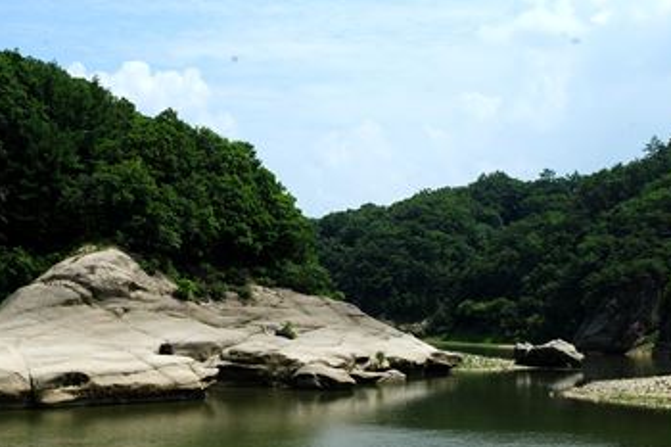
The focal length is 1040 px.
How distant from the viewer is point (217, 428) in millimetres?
36320

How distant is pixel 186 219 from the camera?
6733 cm

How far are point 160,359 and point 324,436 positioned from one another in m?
12.1

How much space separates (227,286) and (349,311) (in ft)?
28.6

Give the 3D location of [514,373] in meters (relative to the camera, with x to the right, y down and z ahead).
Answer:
(11.82, 9.95, 70.11)

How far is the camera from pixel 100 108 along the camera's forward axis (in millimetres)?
73671

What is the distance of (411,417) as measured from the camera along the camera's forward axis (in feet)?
139

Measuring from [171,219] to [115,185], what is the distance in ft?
14.0

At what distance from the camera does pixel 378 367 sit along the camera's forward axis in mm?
61267

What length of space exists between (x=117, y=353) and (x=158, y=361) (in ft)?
5.96

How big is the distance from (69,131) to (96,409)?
3286cm

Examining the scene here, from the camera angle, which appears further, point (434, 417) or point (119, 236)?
point (119, 236)

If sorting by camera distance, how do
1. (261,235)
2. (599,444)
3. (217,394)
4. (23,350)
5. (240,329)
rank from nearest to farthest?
(599,444) → (23,350) → (217,394) → (240,329) → (261,235)

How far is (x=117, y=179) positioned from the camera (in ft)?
207

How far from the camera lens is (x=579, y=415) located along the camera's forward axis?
44.1m

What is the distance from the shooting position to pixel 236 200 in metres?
73.9

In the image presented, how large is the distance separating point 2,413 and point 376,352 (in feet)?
97.9

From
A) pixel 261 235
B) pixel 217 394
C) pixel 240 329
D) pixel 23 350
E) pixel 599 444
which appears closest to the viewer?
pixel 599 444

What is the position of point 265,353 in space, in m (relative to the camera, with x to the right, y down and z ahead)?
(-3.71, 6.89, 54.52)

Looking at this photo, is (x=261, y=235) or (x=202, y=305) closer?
(x=202, y=305)

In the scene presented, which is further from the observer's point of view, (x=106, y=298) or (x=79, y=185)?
(x=79, y=185)

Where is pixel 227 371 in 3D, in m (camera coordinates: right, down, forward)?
(-5.71, 7.78, 54.16)

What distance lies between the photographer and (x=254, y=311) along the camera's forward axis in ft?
212
